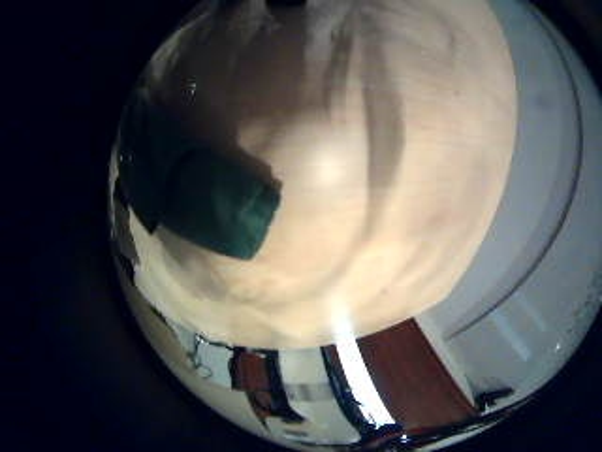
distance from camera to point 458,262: 15.4 cm
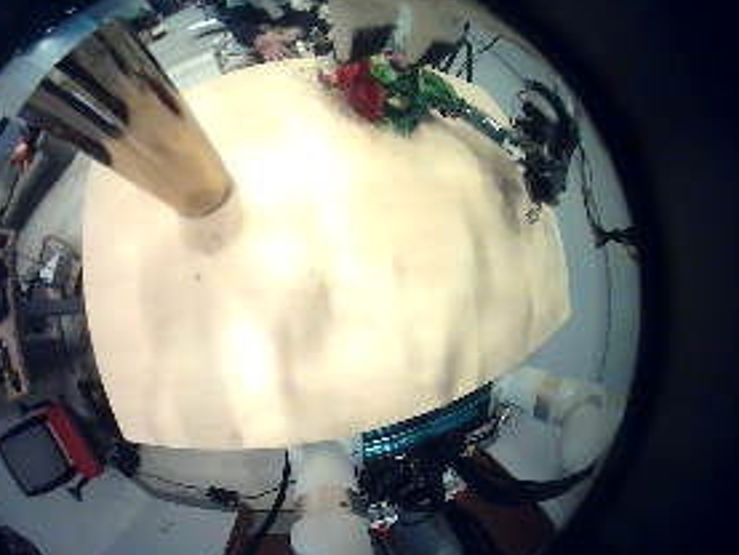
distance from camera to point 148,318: 17.0 cm
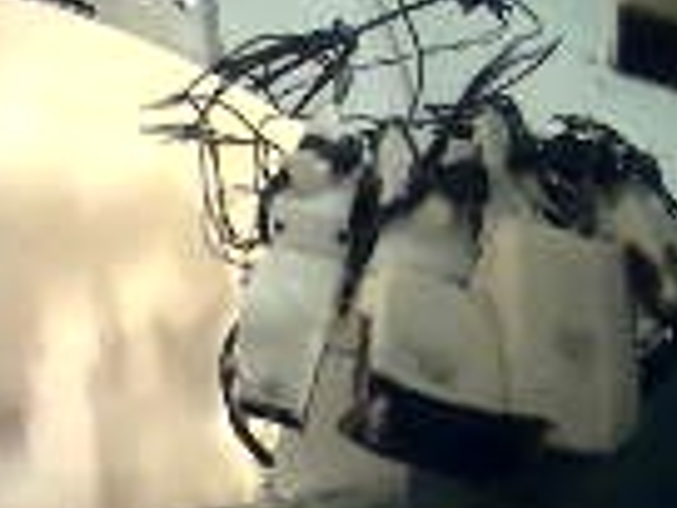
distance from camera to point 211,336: 47.5 cm
